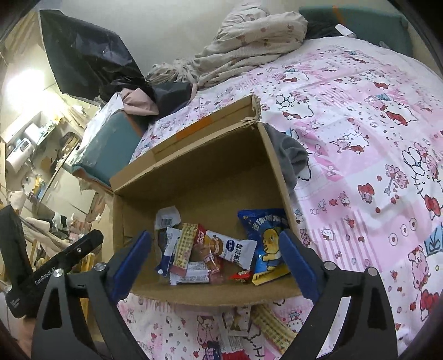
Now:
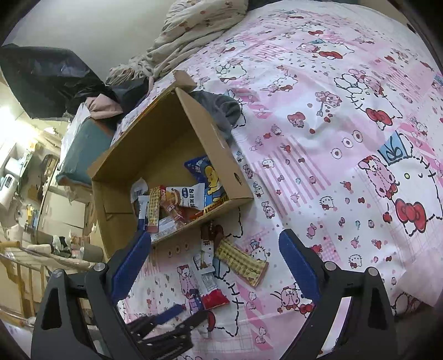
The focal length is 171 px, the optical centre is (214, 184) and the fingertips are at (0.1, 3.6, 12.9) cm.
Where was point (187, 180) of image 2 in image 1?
[235, 230]
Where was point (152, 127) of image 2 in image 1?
[209, 158]
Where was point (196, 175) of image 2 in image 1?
[249, 230]
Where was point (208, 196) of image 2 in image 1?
[262, 261]
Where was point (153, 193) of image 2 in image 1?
[186, 229]
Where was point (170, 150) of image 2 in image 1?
[218, 186]
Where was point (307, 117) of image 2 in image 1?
[376, 192]
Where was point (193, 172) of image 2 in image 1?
[246, 226]
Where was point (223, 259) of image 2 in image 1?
[258, 325]
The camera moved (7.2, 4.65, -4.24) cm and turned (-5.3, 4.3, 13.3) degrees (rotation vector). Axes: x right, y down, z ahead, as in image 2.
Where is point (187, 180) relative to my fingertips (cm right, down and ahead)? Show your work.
In image 1: (235, 230)
Lens distortion: small
Without the rotation = (235, 230) rotated by (5.3, -4.3, -13.3) degrees = (230, 209)
Parallax in x = 230 - 187 = 43 px
Pixels from centre = 230 - 214 = 16 px
Depth = (focal length * move right - pixels from centre * move ahead) / parallax = (171 * 7.2 - 16 * (-4.24)) / 43 = (1231.2 - (-67.84)) / 43 = 1299.04 / 43 = 30.2 cm
Right of the camera = (x - centre x) * depth / focal length = (187 - 214) * 30.2 / 171 = -4.8 cm
Down from the camera = (y - centre y) * depth / focal length = (180 - 184) * 30.2 / 171 = -0.7 cm
From the fingertips = (right, down, depth) - fingertips = (-4.8, -0.7, 30.2) - (0.1, 3.6, 12.9) = (-4.9, -4.3, 17.3) cm
Between the fingers? no
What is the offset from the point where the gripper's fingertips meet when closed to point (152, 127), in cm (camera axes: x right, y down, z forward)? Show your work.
In image 1: (209, 158)
Lens distortion: too large to triangulate
Estimated depth: about 26.8 cm
Right of the camera: about -10.6 cm
Down from the camera: about -9.8 cm
From the fingertips = (right, down, depth) - fingertips = (-10.6, -9.8, 26.8) - (0.1, 3.6, 12.9) = (-10.7, -13.4, 13.9) cm
Between the fingers? no
